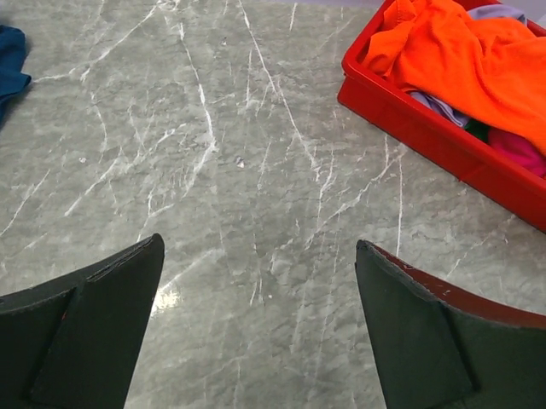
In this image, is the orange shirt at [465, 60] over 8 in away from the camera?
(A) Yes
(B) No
A
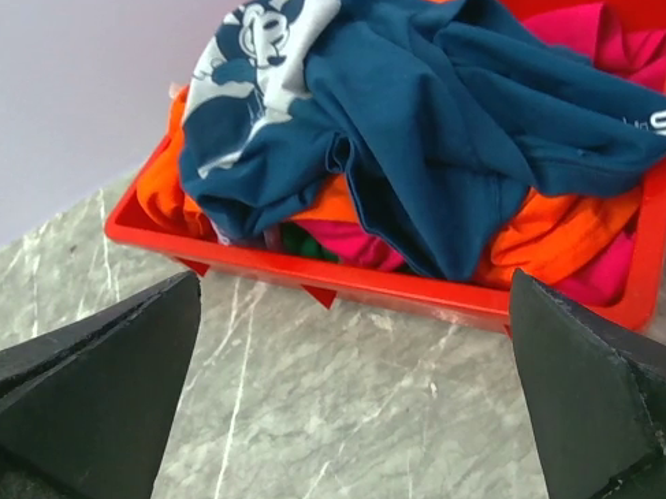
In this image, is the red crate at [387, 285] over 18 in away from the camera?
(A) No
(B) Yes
A
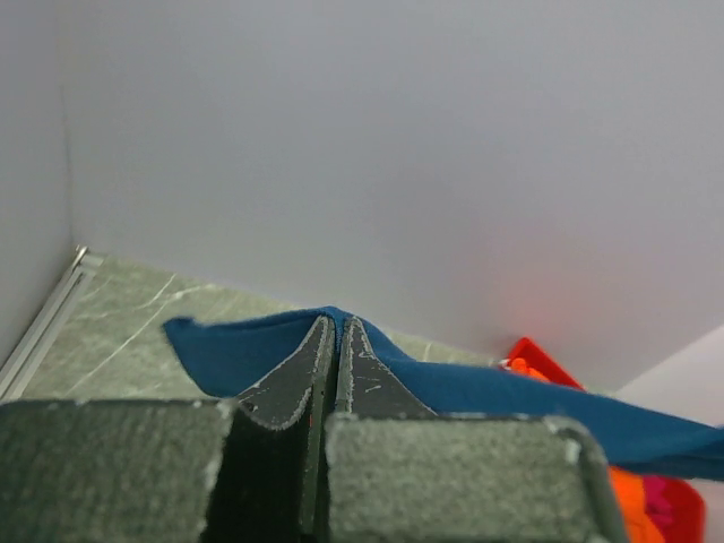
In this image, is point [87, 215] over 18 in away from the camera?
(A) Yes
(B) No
A
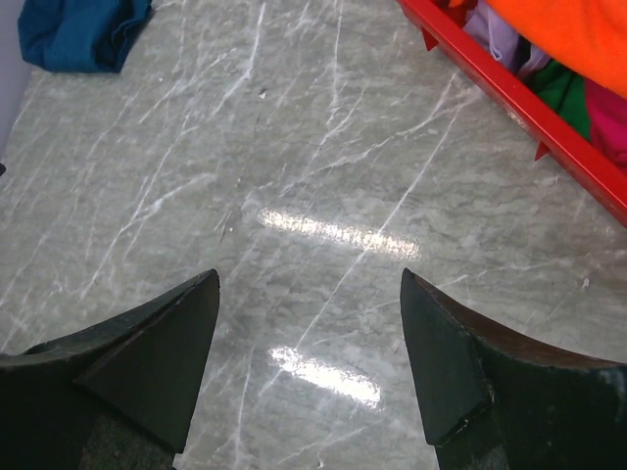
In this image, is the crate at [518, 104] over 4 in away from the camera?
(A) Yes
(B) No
A
